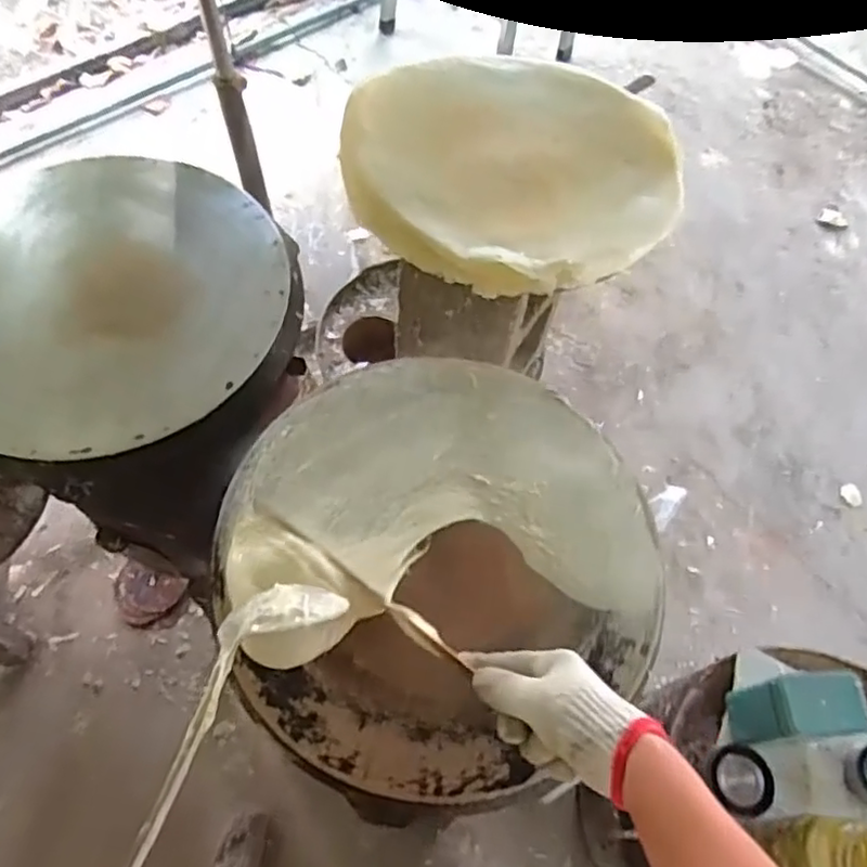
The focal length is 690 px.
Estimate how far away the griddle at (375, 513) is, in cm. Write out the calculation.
Opposite edges: (213, 580), (663, 580)
Physical span ≈ 39.5 cm
Span in the image = 663 − 213 = 450 px
Distance = focal length × physical span ÷ span in the image = 690 × 39.5 ÷ 450 = 60.6 cm
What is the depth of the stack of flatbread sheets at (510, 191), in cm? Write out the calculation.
Opposite edges: (342, 176), (682, 176)
Physical span ≈ 39.2 cm
Span in the image = 682 − 342 = 340 px
Distance = focal length × physical span ÷ span in the image = 690 × 39.2 ÷ 340 = 79.6 cm
